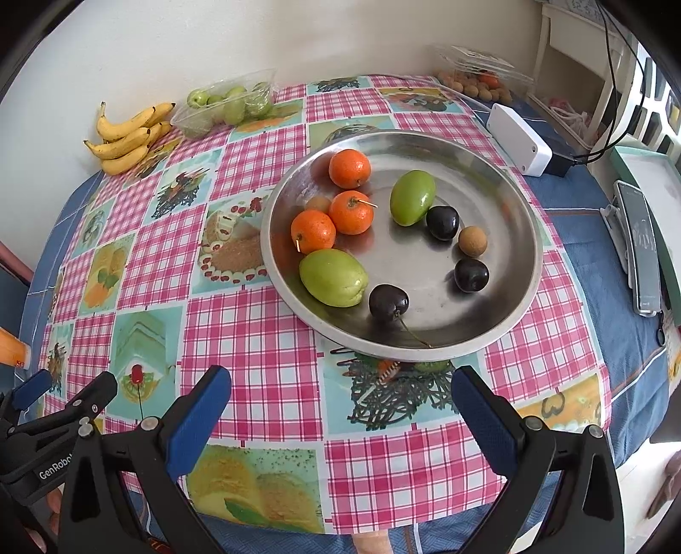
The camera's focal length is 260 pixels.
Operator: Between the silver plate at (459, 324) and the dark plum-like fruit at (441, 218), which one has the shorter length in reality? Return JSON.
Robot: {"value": "dark plum-like fruit"}
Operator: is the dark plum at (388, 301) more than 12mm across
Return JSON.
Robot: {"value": true}
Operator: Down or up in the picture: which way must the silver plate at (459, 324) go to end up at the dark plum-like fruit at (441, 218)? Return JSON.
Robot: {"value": "up"}
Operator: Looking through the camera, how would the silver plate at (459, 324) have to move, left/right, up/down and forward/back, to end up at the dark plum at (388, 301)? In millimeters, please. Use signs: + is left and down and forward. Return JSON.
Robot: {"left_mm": 55, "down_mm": -17, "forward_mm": -1}
